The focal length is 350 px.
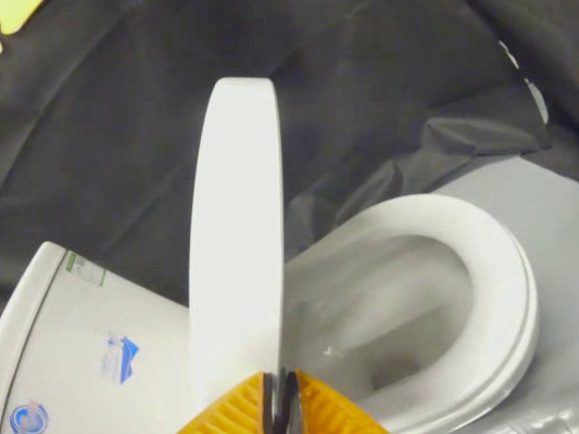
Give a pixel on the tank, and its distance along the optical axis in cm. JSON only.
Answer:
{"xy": [83, 353], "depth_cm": 36.0}

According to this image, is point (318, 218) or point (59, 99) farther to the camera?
point (318, 218)

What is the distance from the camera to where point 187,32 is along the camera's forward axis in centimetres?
67.5

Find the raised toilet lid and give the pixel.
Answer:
(235, 233)

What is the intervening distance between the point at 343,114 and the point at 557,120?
0.671 m

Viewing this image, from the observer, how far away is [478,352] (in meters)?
0.265

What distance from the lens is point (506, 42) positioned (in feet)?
2.215

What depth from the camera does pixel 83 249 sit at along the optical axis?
94.7 centimetres

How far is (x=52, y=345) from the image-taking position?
33.0 centimetres

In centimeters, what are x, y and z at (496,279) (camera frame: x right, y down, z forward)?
(21.4, 7.0, 30.9)

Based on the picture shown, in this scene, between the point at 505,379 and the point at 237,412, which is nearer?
the point at 237,412

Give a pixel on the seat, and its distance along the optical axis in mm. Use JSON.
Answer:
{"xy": [495, 308], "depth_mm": 286}

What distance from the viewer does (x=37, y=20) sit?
0.504m

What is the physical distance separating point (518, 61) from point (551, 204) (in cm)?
46.4

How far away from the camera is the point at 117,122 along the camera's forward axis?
76.0 cm

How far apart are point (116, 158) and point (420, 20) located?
2.926 ft

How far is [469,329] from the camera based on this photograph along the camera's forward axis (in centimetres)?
29.3

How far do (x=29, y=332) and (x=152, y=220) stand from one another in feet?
2.211

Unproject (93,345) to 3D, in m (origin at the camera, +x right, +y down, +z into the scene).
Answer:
(-0.261, 0.194, 0.384)

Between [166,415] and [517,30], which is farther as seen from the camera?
[517,30]
